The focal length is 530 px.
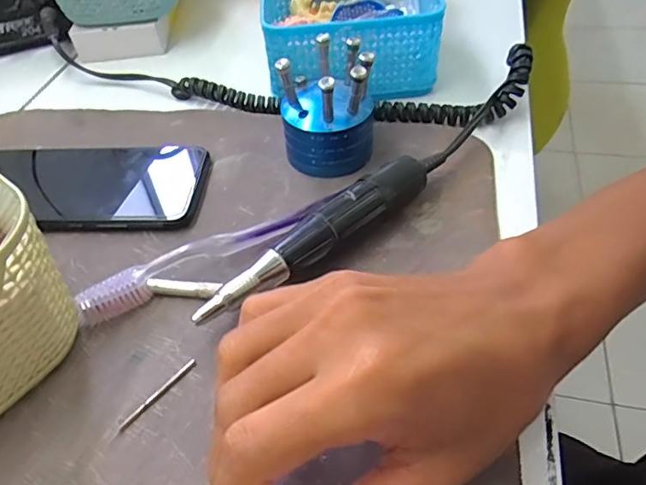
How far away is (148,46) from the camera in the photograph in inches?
18.38

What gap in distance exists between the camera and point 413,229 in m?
0.308

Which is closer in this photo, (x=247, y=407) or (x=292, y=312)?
(x=247, y=407)

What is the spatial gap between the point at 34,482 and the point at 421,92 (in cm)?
34.4

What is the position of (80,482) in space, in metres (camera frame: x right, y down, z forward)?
(-0.101, 0.100, 0.217)

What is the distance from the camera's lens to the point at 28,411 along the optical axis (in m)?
0.241

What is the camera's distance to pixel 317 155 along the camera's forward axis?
1.088 feet

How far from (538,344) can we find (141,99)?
14.73 inches

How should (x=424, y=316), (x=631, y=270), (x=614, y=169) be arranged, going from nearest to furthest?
(x=424, y=316), (x=631, y=270), (x=614, y=169)

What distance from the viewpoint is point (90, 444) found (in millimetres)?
228

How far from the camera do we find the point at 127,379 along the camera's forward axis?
0.819 feet

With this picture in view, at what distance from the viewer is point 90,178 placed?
0.354 meters

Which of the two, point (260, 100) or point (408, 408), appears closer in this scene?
point (408, 408)

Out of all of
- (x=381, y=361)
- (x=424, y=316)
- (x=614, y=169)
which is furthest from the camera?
(x=614, y=169)

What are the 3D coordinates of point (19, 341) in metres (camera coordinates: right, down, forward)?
(-0.130, 0.042, 0.221)

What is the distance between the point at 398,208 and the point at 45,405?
0.205 m

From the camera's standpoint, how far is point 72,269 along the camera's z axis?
300mm

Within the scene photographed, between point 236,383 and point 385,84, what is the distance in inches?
11.25

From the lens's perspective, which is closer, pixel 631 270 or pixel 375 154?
pixel 631 270

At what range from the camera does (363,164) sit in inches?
13.43

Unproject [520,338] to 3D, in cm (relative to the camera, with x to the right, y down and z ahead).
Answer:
(6.8, 3.3, 18.4)

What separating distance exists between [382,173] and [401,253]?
46 millimetres

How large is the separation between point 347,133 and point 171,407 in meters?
0.183
